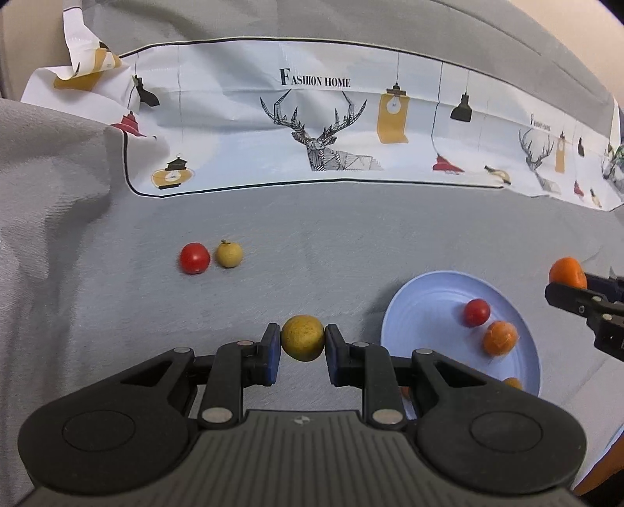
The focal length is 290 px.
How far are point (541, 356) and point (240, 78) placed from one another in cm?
58.6

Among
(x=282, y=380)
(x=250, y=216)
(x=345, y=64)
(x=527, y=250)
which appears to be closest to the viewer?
(x=282, y=380)

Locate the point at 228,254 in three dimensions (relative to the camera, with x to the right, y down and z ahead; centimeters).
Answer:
(-7.6, -0.6, 28.5)

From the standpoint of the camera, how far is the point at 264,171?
41.1 cm

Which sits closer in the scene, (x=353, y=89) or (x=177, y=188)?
(x=177, y=188)

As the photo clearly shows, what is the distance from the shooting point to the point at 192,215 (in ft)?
1.116

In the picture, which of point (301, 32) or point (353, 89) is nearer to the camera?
point (301, 32)

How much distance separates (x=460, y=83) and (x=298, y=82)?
342 millimetres

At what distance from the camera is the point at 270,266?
30.5 centimetres

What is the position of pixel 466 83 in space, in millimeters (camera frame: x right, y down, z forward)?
(337, -368, 447)

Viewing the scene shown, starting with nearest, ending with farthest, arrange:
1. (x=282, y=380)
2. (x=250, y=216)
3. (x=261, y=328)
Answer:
1. (x=282, y=380)
2. (x=261, y=328)
3. (x=250, y=216)

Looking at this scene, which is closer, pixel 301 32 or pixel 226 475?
pixel 226 475

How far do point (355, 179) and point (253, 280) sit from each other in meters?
0.232

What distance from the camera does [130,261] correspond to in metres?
0.281

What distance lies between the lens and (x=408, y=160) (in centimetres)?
48.6

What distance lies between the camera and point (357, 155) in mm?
467

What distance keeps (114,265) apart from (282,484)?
308mm

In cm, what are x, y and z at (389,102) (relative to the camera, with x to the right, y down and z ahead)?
(16.0, -29.7, 46.9)

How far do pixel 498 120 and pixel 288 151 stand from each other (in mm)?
504

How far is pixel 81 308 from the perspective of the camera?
0.218 m

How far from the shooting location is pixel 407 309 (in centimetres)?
27.9

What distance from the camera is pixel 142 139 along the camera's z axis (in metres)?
0.294

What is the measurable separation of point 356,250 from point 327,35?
1.197 ft
